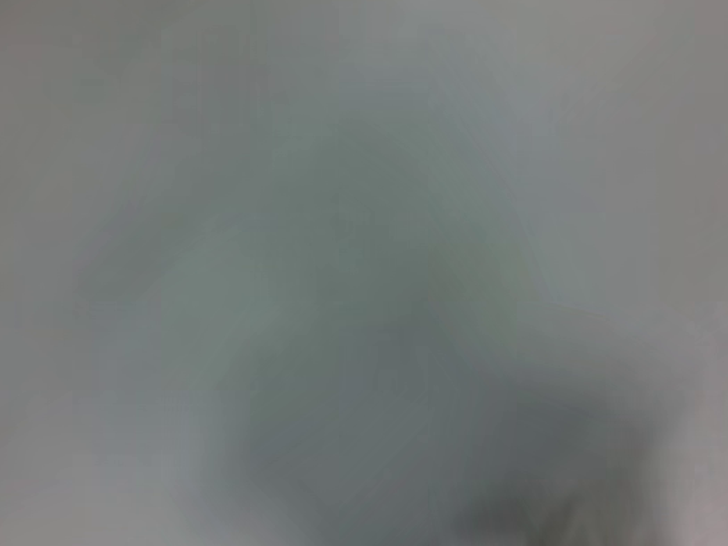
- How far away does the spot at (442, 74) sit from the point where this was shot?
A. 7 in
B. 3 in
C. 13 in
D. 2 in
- A
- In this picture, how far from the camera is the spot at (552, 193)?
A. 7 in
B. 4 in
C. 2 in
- A
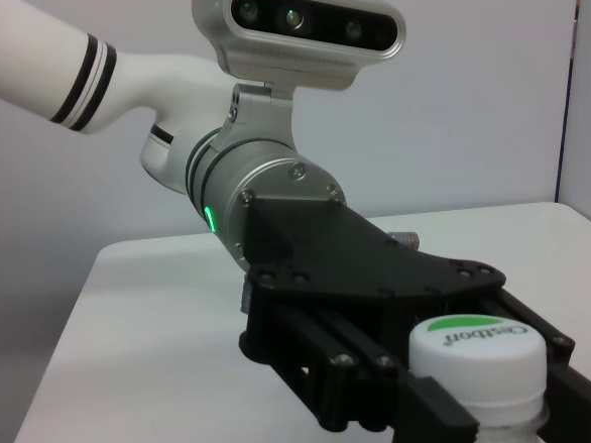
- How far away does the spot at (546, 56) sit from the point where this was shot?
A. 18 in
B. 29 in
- B
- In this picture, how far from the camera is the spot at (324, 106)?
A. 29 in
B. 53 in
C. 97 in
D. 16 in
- A
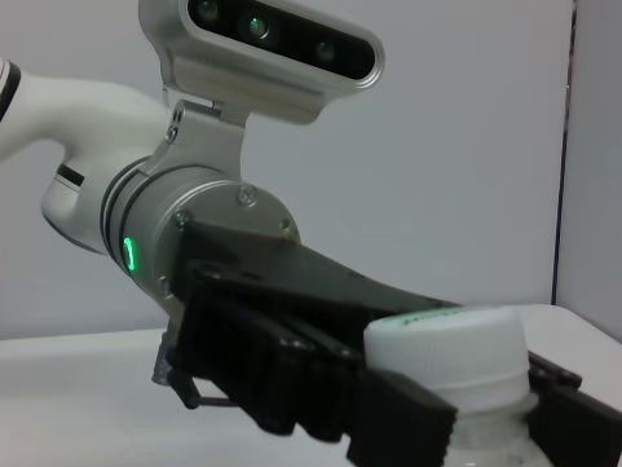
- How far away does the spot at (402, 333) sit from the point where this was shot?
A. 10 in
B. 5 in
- B
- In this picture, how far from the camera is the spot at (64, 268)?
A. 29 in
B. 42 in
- A
